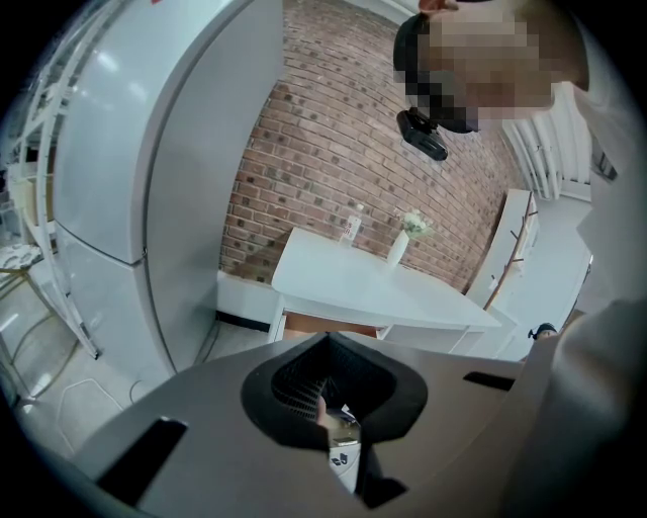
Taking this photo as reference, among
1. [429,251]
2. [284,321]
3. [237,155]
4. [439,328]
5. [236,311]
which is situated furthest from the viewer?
[429,251]

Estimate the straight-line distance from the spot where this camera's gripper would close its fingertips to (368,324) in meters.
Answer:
0.32

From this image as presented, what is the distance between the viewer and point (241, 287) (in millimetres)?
816

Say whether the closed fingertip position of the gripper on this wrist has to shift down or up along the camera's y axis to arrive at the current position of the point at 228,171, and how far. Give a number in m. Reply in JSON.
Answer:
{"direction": "up", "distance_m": 0.403}

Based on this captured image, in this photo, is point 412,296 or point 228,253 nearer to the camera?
point 412,296

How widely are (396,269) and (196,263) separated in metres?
0.92

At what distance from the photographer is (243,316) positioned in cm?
88.5

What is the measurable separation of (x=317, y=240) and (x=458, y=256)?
125.5 centimetres

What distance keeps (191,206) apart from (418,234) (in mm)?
945

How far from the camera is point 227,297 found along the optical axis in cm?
82.4

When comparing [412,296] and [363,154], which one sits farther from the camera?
[363,154]

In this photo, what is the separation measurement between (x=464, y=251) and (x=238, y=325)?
74.83 inches

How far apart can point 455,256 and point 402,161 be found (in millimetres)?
922

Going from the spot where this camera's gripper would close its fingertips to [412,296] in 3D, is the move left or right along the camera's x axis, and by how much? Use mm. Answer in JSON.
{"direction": "right", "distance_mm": 298}

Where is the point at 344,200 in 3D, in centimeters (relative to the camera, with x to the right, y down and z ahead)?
(10.6, -30.7, 78.0)

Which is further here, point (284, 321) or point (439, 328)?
point (439, 328)

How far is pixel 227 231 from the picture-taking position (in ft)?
2.41

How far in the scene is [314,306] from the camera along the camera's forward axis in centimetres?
33.1

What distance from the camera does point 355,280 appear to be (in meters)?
0.41

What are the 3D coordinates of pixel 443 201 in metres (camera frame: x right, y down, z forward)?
(0.830, -0.395, 0.870)

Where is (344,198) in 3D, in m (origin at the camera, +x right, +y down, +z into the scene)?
(0.105, -0.317, 0.775)

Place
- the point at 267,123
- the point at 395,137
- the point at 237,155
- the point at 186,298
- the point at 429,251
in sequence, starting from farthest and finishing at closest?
the point at 429,251
the point at 395,137
the point at 267,123
the point at 237,155
the point at 186,298

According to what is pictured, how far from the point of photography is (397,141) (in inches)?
27.23

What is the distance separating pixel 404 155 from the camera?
0.73 m

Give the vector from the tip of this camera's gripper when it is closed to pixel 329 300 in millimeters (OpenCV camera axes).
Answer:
(1, 25, 164)

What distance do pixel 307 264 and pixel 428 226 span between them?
2.257 feet

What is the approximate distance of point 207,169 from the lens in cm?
35.7
